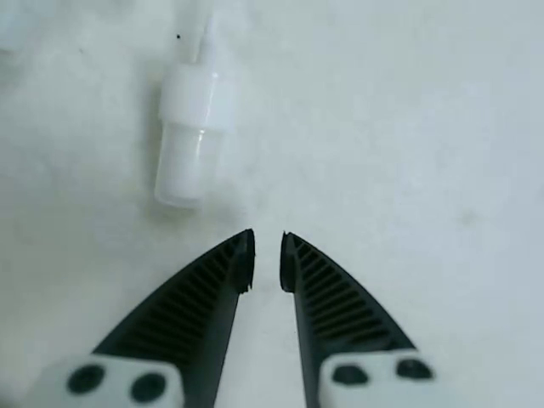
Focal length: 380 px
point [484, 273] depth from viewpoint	7.3 inches
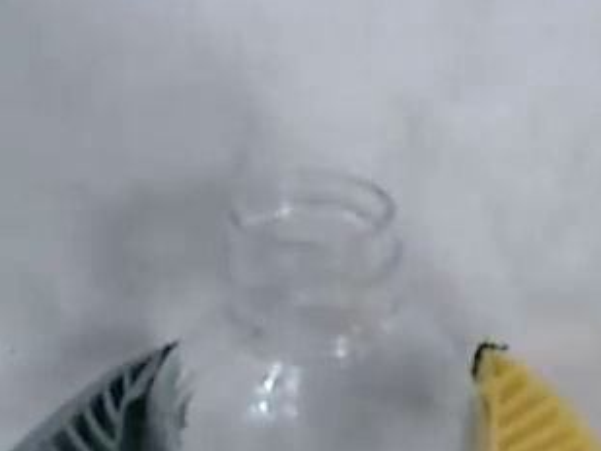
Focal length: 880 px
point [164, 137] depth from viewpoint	4.5 inches
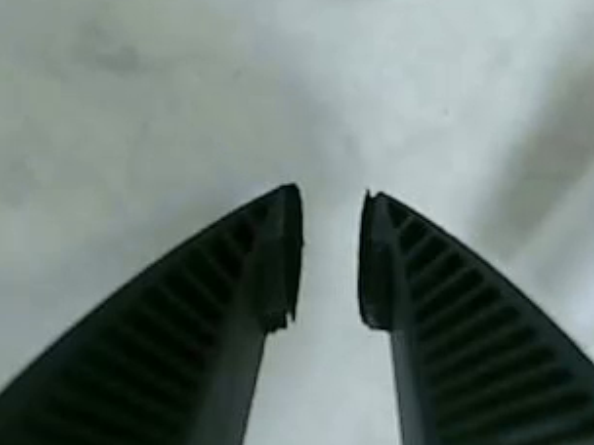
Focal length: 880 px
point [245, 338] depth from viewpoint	4.5 inches
